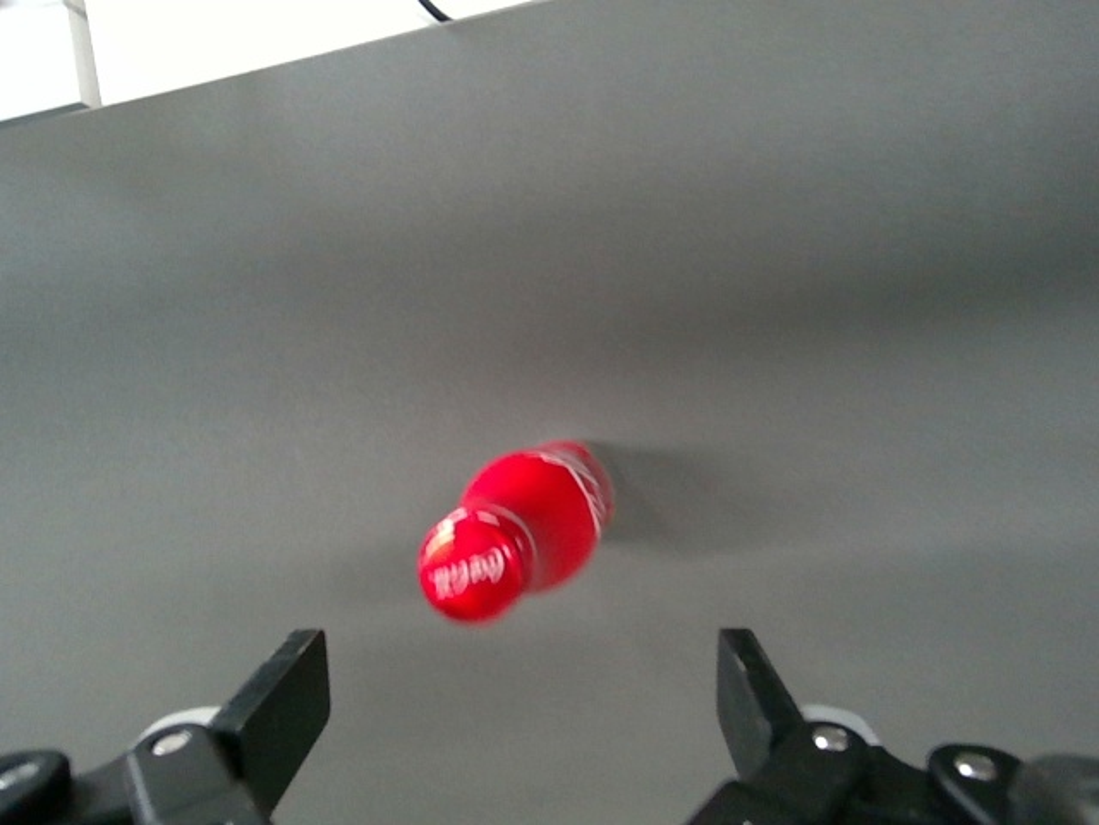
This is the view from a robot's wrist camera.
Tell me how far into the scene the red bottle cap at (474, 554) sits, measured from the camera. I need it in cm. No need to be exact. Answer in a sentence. The camera is separated from the red bottle cap at (474, 554) by 17 centimeters.
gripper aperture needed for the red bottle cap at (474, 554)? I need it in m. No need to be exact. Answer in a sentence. The true width of the red bottle cap at (474, 554) is 0.03 meters.
